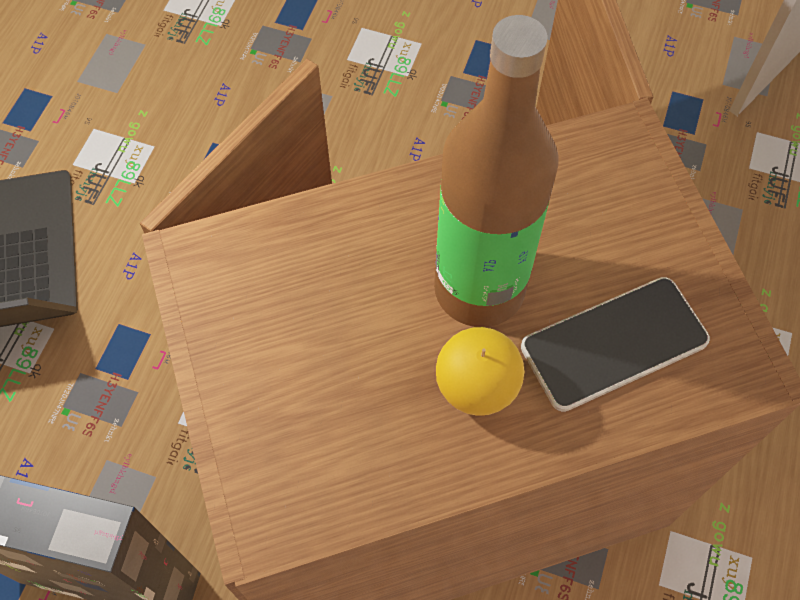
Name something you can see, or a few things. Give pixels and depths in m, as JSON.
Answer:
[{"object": "phone", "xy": [614, 343], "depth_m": 0.766}]

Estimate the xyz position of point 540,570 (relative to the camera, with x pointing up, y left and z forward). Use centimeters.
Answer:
(-31.1, -16.2, 110.7)

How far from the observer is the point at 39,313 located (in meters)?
1.164

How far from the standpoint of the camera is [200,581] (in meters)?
1.102

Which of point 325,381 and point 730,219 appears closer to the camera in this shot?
point 325,381

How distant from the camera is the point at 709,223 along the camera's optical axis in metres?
0.824

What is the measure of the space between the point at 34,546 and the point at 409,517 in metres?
0.336

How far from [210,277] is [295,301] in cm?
7.5

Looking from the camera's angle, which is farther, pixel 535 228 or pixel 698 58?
pixel 698 58

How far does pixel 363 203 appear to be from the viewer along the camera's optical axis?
32.83 inches

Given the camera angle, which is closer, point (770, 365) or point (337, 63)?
point (770, 365)

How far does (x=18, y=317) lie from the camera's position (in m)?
1.167

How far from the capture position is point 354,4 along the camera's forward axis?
4.872 feet

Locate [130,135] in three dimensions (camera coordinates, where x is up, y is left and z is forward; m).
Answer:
(0.235, 0.386, 1.377)

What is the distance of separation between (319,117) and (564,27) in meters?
0.309

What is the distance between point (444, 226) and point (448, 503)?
207 millimetres

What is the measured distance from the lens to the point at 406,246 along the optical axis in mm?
815

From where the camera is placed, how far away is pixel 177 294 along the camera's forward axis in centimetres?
79.5
